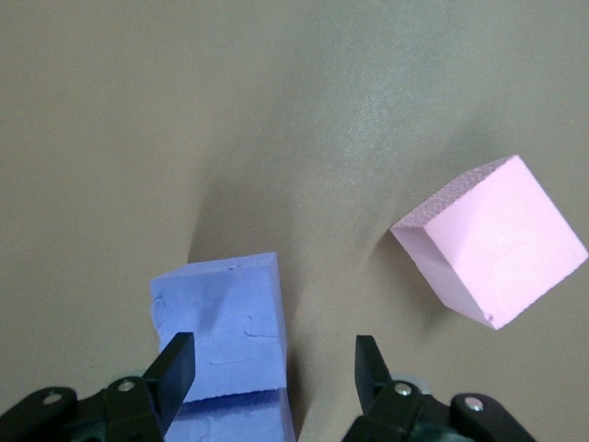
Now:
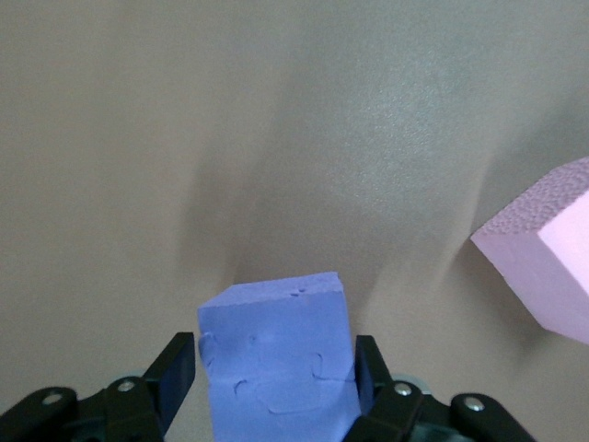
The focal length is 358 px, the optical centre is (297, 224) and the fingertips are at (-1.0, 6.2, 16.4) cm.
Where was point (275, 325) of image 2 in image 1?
[213, 293]
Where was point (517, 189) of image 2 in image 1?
[431, 190]
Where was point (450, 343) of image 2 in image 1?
[369, 316]
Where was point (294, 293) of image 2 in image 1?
[231, 267]
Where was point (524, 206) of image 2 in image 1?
[428, 205]
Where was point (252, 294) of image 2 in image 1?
[198, 269]
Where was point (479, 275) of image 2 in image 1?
[396, 261]
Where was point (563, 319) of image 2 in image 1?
[452, 297]
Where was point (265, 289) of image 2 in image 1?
[211, 266]
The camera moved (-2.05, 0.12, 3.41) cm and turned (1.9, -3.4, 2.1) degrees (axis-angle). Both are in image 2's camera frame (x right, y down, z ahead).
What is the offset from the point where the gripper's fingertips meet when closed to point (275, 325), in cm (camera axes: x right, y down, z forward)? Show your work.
Same point in image 1: (213, 293)
Lens distortion: small
Without the rotation = (213, 293) rotated by (-1.9, 3.4, -2.1) degrees = (237, 307)
Shift in x = 237 - 275 = -38 px
Pixels from centre = 237 - 297 = -60 px
Depth = (focal length * move right - pixels from centre * move ahead) / shift = (358 * (-2.05) - (-60) * 3.41) / (-38) = (-733.9 - (-204.6)) / (-38) = -529.3 / (-38) = 13.9 cm
Right of the camera = (x - centre x) * depth / focal length = (275 - 297) * 13.9 / 358 = -0.9 cm
Down from the camera = (y - centre y) * depth / focal length = (325 - 224) * 13.9 / 358 = 3.9 cm
Offset = (right, down, depth) - fingertips = (-0.9, 3.9, 13.9) - (-1.0, 6.2, 16.4) = (0.1, -2.3, -2.5) cm
Between the fingers? no
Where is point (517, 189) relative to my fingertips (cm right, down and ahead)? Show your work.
Same point in image 1: (431, 190)
Lens distortion: small
Without the rotation = (431, 190) rotated by (-1.9, 3.4, -2.1) degrees = (454, 196)
Shift in x = 454 - 517 = -63 px
Pixels from centre = 454 - 297 = 157 px
Depth = (focal length * move right - pixels from centre * move ahead) / shift = (358 * (-2.05) - 157 * 3.41) / (-63) = (-733.9 - 535.37) / (-63) = -1269.27 / (-63) = 20.1 cm
Right of the camera ≈ 12.5 cm
Down from the camera ≈ -2.0 cm
Offset = (right, down, depth) - fingertips = (12.5, -2.0, 20.1) - (-1.0, 6.2, 16.4) = (13.5, -8.2, 3.7) cm
Between the fingers? no
